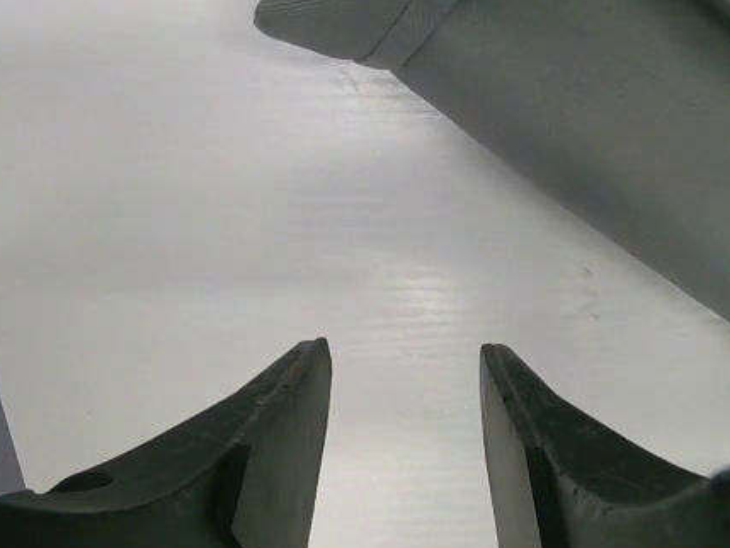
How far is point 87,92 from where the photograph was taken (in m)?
0.207

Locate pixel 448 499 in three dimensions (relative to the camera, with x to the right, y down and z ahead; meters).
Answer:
(0.029, 0.077, 0.226)

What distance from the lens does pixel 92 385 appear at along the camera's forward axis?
24.0 cm

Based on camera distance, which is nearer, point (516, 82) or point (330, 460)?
point (516, 82)

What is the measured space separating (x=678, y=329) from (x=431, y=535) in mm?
111

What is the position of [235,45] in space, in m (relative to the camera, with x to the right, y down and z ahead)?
(-0.036, -0.065, 0.193)

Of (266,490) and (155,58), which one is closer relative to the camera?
(266,490)

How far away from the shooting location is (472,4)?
0.151 meters

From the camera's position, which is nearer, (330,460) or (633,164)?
(633,164)

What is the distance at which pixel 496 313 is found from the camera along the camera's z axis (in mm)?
203

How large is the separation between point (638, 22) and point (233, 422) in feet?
0.421

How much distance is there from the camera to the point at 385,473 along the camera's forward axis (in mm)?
228

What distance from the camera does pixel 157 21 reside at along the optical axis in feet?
0.643

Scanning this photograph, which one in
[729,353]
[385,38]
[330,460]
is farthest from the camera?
[330,460]

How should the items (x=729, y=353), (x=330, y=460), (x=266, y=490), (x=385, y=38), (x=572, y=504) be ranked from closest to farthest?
(x=572, y=504) → (x=266, y=490) → (x=385, y=38) → (x=729, y=353) → (x=330, y=460)

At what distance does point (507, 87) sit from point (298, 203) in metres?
0.076

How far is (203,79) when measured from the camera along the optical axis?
0.198 m

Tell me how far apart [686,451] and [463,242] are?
0.099 m

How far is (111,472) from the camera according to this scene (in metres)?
0.082

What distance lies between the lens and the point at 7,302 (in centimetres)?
23.6

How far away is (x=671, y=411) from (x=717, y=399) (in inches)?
0.56

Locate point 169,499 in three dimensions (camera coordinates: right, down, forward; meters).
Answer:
(-0.019, 0.022, 0.066)

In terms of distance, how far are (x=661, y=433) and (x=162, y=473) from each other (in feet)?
0.565
